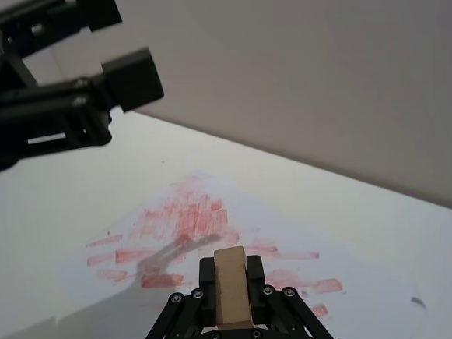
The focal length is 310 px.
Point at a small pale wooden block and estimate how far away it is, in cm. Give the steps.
Pixel: (233, 287)
Edge pixels: (216, 290), (246, 286)
Apparent size = √((246 − 216)² + (290 − 286)²) = 30 px
True size ≈ 1.6 cm
Depth = focal length × true size / apparent size = 310 × 1.6 / 30 = 16.5 cm
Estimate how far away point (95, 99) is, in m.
0.12
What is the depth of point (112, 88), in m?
0.13
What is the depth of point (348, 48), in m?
0.29
